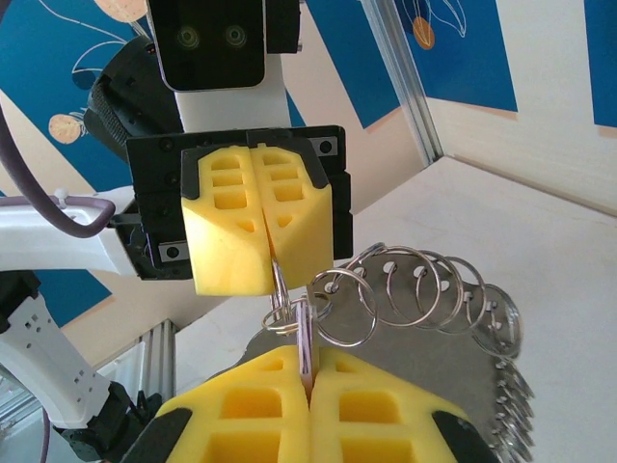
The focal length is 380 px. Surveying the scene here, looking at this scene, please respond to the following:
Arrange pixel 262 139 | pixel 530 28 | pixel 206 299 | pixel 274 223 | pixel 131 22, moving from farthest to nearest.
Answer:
pixel 206 299 > pixel 131 22 > pixel 530 28 > pixel 262 139 > pixel 274 223

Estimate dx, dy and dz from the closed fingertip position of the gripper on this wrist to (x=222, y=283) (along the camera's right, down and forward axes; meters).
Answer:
(-0.027, -0.018, 0.022)

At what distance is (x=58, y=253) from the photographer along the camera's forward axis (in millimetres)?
304

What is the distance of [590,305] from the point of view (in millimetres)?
438

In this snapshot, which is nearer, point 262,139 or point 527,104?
point 262,139

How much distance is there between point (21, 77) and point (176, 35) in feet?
2.13

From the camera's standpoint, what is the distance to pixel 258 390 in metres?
0.07

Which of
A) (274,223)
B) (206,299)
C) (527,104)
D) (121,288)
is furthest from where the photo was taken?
(206,299)

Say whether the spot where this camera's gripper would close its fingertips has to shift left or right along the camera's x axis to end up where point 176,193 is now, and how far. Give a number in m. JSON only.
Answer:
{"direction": "left", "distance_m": 0.059}

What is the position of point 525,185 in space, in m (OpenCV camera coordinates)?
(0.381, -0.079, 0.653)

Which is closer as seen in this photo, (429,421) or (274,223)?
(429,421)

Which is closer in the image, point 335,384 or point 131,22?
point 335,384

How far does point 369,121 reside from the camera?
32.40 inches

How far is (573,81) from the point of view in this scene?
0.47 metres

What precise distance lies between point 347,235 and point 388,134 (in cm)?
71.7

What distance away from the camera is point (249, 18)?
14.5 centimetres

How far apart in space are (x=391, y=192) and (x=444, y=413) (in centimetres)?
78.7

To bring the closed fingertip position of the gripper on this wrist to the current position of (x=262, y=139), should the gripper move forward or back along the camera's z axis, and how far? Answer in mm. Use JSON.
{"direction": "forward", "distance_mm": 60}

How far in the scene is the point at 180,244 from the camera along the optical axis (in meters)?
0.18

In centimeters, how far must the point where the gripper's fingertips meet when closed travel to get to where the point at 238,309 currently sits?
69.7

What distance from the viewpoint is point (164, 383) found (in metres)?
0.69

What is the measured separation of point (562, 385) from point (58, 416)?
59.5 centimetres

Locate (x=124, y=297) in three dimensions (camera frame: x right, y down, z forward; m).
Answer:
(-0.391, 0.142, 0.812)

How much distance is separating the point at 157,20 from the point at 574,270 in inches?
21.26

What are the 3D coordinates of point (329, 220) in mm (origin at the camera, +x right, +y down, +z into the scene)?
(7, -4, 123)

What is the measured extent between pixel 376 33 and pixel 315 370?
80.1cm

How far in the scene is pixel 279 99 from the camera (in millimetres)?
173
